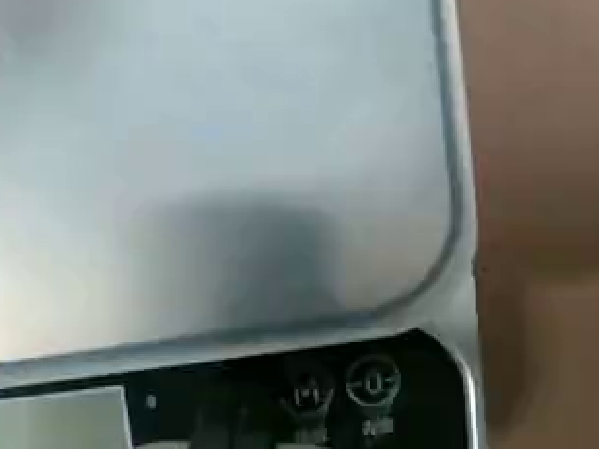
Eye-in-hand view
[request] Planning a pinch grasp on the button located at x=372, y=379: how wide is it? A rough figure will do.
[reply] 1 centimetre
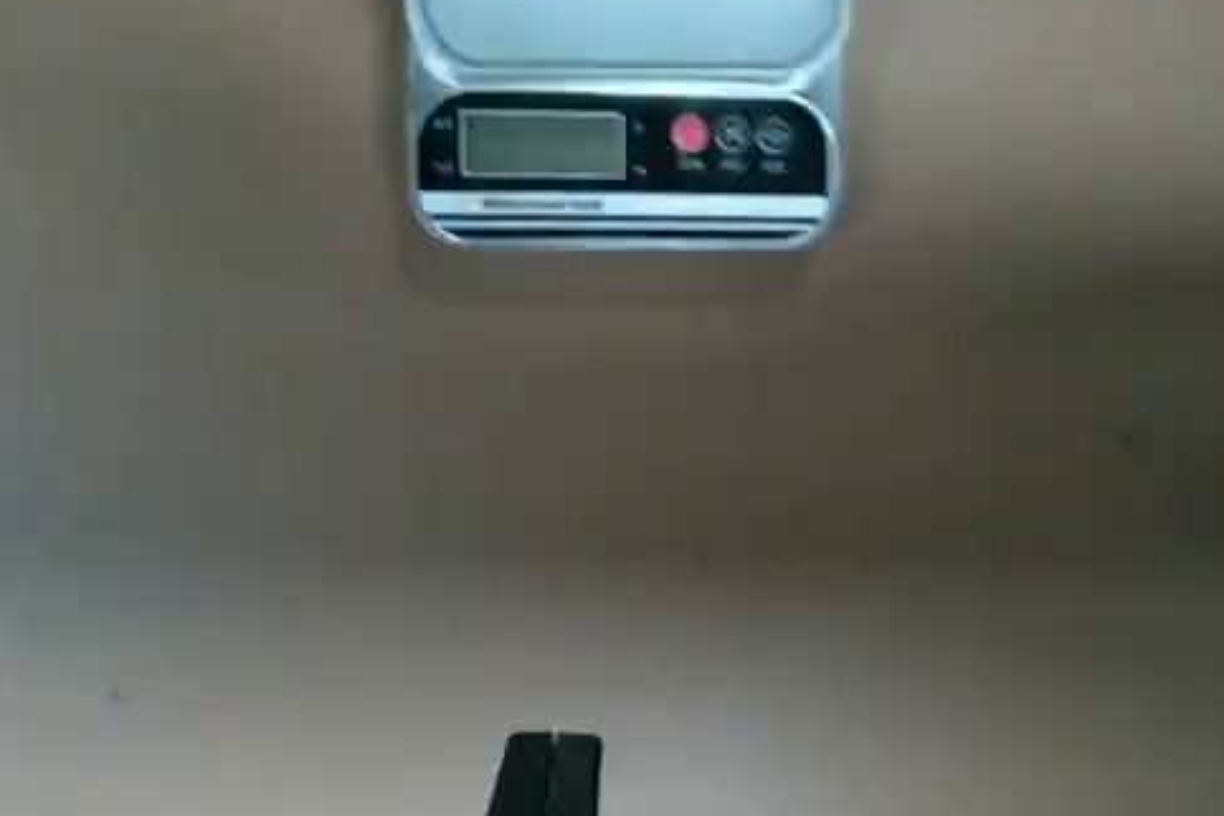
[request] Planning a pinch grasp on the display located at x=500, y=143: how wide is it? A rough figure will do.
[reply] 2 centimetres
